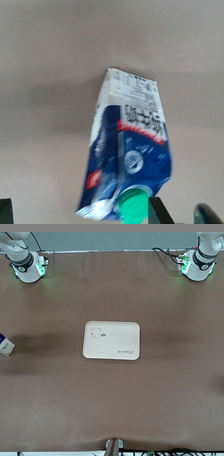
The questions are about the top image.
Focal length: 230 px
How far off is the green cap seen at (132, 206) from the fingertips in each gripper direction?
a) right by 1.7 inches, down by 0.8 inches, forward by 1.1 inches
b) left by 1.7 inches, down by 0.8 inches, forward by 1.1 inches
=> a
How far off is the milk seen at (132, 140) from the fingertips in each gripper direction?
a) right by 1.7 inches, up by 1.4 inches, forward by 1.7 inches
b) right by 1.7 inches, down by 1.4 inches, forward by 1.7 inches
c) left by 1.7 inches, down by 1.4 inches, forward by 1.7 inches
d) left by 1.7 inches, up by 1.4 inches, forward by 1.7 inches
=> a
